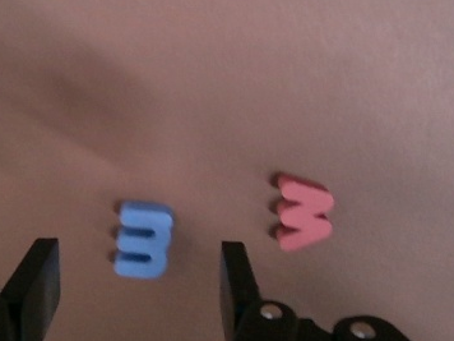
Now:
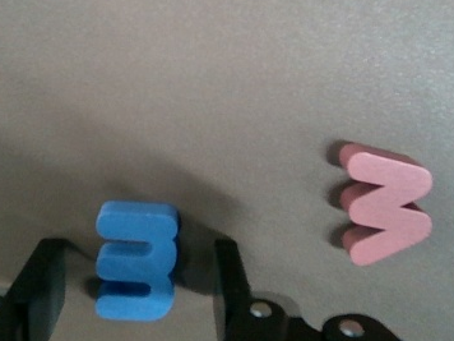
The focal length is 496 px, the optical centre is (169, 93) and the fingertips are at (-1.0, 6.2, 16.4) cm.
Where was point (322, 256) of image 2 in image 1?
[262, 242]
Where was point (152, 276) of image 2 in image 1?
[153, 251]
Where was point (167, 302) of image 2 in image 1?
[161, 266]
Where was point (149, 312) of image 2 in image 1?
[149, 272]
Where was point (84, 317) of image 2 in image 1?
[105, 275]
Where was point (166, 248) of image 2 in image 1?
[164, 234]
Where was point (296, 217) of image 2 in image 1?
[246, 217]
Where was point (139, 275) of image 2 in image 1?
[145, 250]
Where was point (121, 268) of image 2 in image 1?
[134, 245]
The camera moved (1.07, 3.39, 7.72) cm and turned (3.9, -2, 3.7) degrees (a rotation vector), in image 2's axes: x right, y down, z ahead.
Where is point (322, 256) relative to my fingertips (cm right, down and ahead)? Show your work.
In image 1: (262, 242)
Lens distortion: small
With the camera's turn undone = (262, 242) rotated by (-3.9, 2, -3.7) degrees = (293, 274)
Shift in x = 293 − 322 = -29 px
Pixels from centre = 293 − 169 = 124 px
Depth = (focal length × move right − pixels from centre × move ahead) / shift = (496 × 1.07 − 124 × 7.72) / (-29) = (530.72 − 957.28) / (-29) = -426.56 / (-29) = 14.7 cm
Right of the camera = (x − centre x) × depth / focal length = (322 − 169) × 14.7 / 496 = 4.5 cm
Down from the camera = (y − centre y) × depth / focal length = (256 − 93) × 14.7 / 496 = 4.8 cm
Offset = (right, down, depth) − fingertips = (4.5, 4.8, 14.7) − (-1.0, 6.2, 16.4) = (5.5, -1.4, -1.7) cm
Is that point where the fingertips would close? no
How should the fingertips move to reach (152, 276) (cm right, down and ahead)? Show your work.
In image 1: (153, 251)
Lens distortion: small
With the camera's turn undone = (153, 251) rotated by (-3.9, 2, -3.7) degrees = (182, 289)
Shift in x = 182 − 152 = 30 px
Pixels from centre = 182 − 169 = 13 px
Depth = (focal length × move right − pixels from centre × move ahead) / shift = (496 × 1.07 − 13 × 7.72) / 30 = (530.72 − 100.36) / 30 = 430.36 / 30 = 14.3 cm
Right of the camera = (x − centre x) × depth / focal length = (152 − 169) × 14.3 / 496 = -0.5 cm
Down from the camera = (y − centre y) × depth / focal length = (276 − 93) × 14.3 / 496 = 5.3 cm
Offset = (right, down, depth) − fingertips = (-0.5, 5.3, 14.3) − (-1.0, 6.2, 16.4) = (0.5, -0.9, -2.1) cm
Is that point where the fingertips would close? maybe
